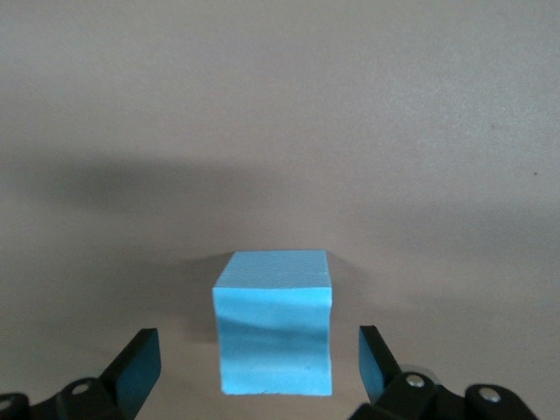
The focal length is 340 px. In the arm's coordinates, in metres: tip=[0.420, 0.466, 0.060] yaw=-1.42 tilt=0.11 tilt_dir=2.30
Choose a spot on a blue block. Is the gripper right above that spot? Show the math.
Blue block: at (273, 295)
Spot straight below the gripper: (259, 334)
Error right in the picture ≈ 0.007 m
Error up in the picture ≈ 0.022 m
Picture right, in the arm's axes = (cos(yaw), sin(yaw)) = (cos(-1.42), sin(-1.42)) = (0.150, -0.989)
Picture up, in the arm's axes = (-sin(yaw), cos(yaw)) = (0.989, 0.150)
Move = error right * picture right + error up * picture up = 0.007 * (0.150, -0.989) + 0.022 * (0.989, 0.150) = (0.023, -0.004) m
Target = tip + move = (0.420, 0.466) + (0.023, -0.004) = (0.443, 0.462) m
Length of the move = sqrt(0.023^2 + (-0.004)^2) = 0.023 m
Lined up (within 0.02 m)? 0.023 >= 0.02, so no
